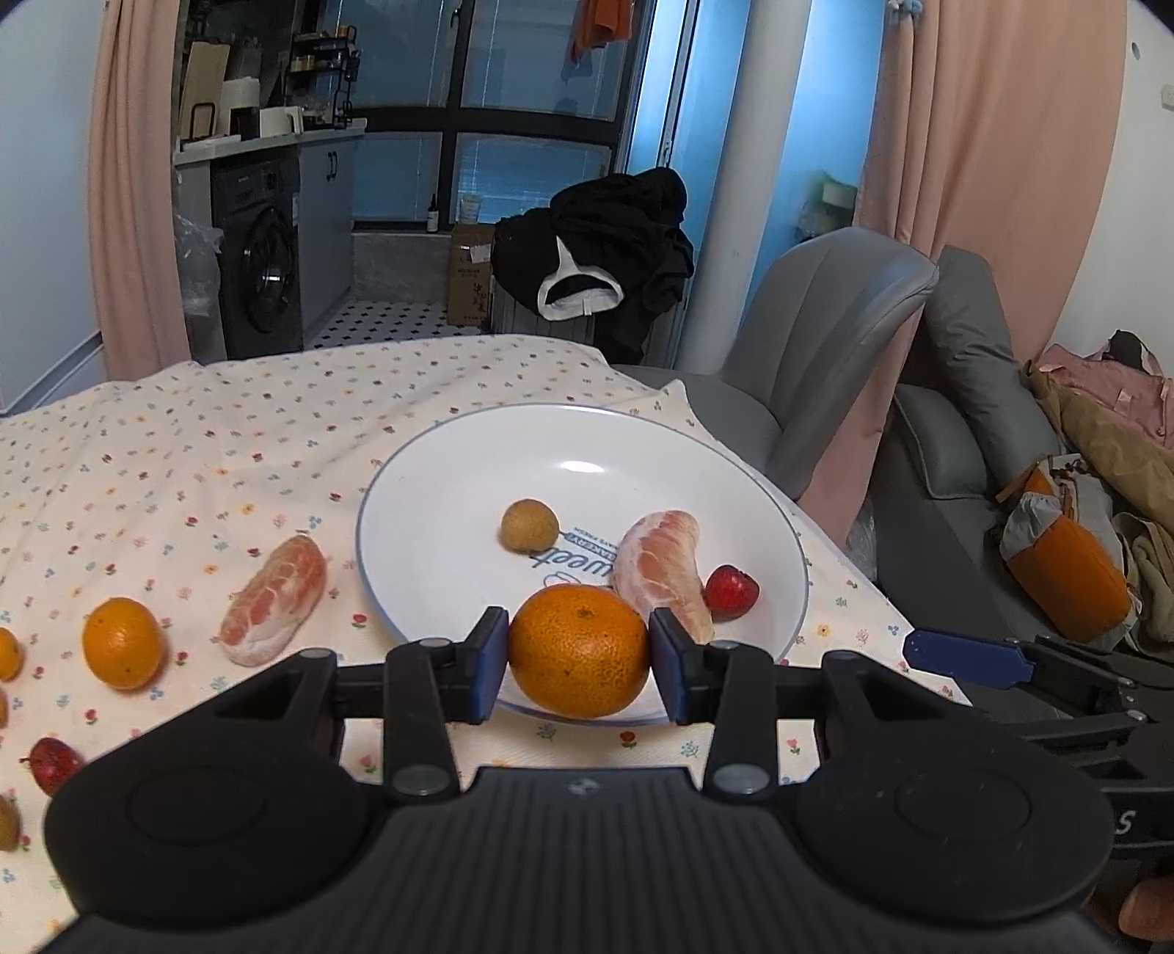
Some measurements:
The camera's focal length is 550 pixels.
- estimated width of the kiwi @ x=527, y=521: 2.8 cm.
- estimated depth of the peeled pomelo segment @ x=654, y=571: 24.5 cm.
